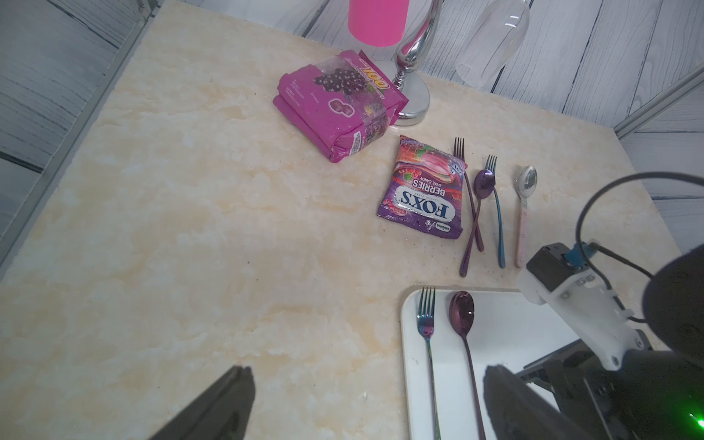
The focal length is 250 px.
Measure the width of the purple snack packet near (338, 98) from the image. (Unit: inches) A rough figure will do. 6
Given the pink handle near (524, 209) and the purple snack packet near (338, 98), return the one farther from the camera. pink handle
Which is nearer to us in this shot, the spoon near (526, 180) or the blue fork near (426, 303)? blue fork
